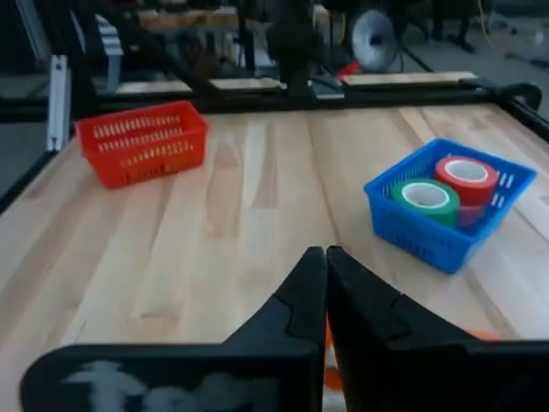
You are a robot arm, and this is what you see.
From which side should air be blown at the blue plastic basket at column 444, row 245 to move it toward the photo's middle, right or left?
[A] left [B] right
[B] right
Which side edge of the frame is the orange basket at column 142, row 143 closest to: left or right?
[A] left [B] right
[A] left
